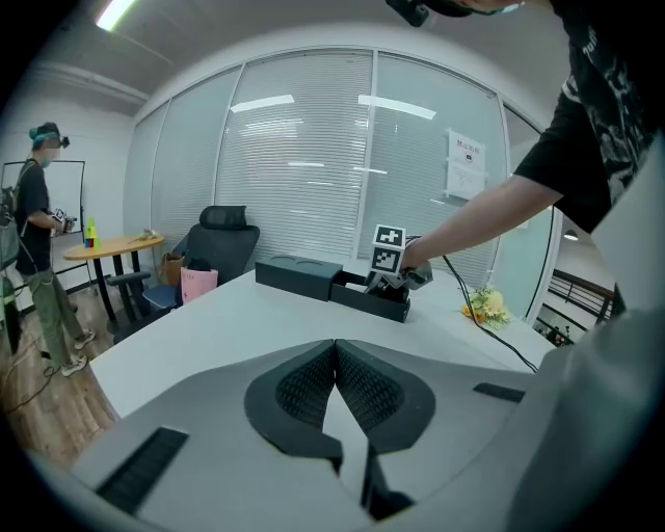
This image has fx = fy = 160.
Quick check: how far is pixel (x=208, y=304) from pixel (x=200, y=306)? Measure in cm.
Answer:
2.0 centimeters
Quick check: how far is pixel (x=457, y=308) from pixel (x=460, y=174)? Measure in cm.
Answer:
95.8 centimeters
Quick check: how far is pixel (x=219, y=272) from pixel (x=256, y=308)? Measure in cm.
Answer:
70.1 centimeters
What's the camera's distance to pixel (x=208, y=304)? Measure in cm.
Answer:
31.1 centimeters
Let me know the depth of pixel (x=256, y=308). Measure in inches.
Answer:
13.4 inches
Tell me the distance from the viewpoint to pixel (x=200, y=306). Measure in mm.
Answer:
298 millimeters
